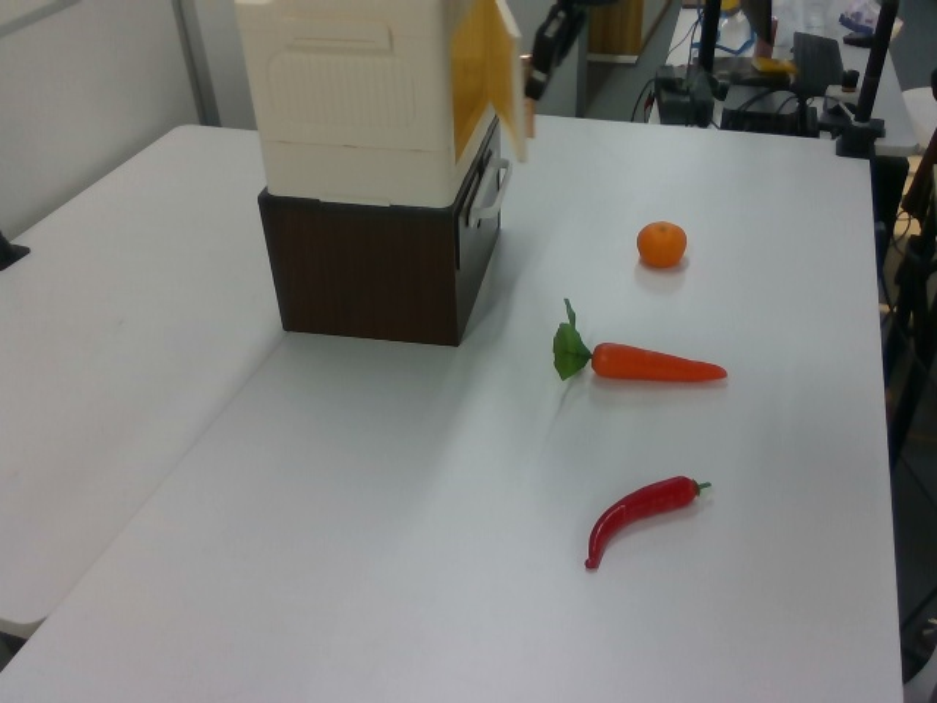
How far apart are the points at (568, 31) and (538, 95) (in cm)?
8.7
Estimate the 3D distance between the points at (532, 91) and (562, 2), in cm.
11.6
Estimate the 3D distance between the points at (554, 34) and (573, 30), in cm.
4.2
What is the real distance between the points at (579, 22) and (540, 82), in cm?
8.2
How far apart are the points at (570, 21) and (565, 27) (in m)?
0.008
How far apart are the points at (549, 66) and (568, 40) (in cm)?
3.6
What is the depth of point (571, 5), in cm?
97.1
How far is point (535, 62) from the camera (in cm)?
101.9
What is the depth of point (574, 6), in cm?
97.4
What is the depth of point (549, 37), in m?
0.972
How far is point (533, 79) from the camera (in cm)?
104.9
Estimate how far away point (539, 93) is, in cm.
106.2
